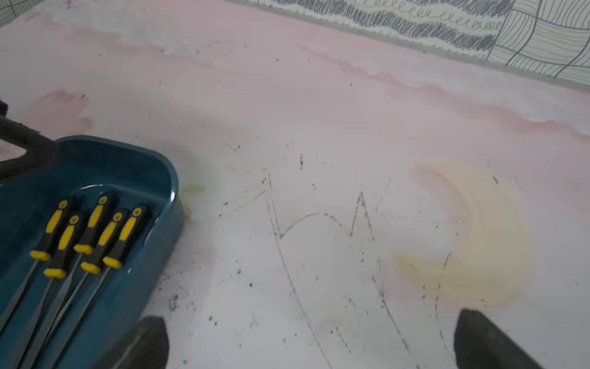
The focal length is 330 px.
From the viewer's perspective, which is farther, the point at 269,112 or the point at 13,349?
the point at 269,112

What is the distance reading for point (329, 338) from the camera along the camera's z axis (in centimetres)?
30.4

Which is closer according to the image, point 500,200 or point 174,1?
point 500,200

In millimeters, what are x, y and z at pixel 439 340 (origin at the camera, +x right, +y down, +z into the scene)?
(125, 124, 299)

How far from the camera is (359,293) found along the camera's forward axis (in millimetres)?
321

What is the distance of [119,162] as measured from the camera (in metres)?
0.357

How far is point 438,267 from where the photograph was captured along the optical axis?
1.082ft

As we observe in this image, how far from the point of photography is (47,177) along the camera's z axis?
1.148 feet

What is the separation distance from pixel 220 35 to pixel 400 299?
0.449m

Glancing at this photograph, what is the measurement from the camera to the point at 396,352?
29.6cm

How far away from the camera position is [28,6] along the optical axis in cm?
63.4

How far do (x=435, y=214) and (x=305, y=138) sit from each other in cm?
17.2

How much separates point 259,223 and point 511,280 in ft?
0.824

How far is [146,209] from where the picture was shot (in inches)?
14.04

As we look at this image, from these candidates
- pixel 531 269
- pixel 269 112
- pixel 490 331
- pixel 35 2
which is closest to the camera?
pixel 490 331

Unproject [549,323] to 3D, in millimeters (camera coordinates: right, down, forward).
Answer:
(226, 113, 301)

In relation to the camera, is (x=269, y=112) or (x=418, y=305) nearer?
(x=418, y=305)

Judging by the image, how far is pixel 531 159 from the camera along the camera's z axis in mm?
388

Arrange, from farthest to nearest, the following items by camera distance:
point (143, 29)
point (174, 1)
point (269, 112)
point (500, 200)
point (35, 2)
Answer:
point (35, 2) > point (174, 1) > point (143, 29) > point (269, 112) > point (500, 200)

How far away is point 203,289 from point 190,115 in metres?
0.217

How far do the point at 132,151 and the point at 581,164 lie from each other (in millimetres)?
503

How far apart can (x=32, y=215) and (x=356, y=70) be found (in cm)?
42.1

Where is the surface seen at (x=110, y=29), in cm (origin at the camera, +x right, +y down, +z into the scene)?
(-31.2, -24.6, 54.8)
